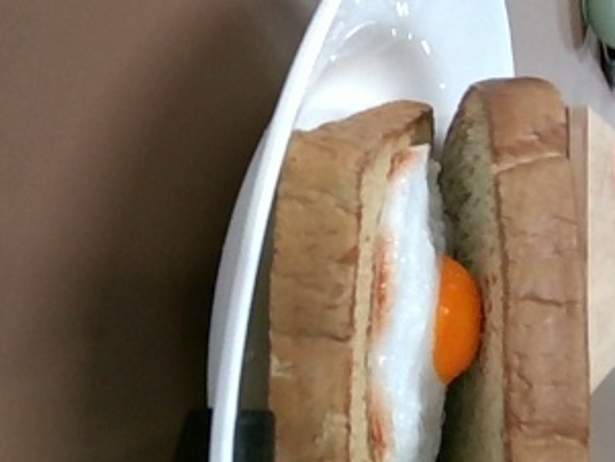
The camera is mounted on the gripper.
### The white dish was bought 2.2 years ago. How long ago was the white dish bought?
The white dish was bought 2.2 years ago.

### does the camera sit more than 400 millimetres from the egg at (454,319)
No

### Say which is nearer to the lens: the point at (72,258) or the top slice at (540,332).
The point at (72,258)

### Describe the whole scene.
Two thick slices of bread with a fried egg between them sit in a white dish, seen from close up. The dish rests on a brown surface, with a pale wooden-looking piece at the right and part of a green object in the top right corner.

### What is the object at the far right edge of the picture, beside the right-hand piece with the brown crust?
It is a flat, light tan piece that looks like wood.

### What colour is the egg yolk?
The egg yolk is bright orange.

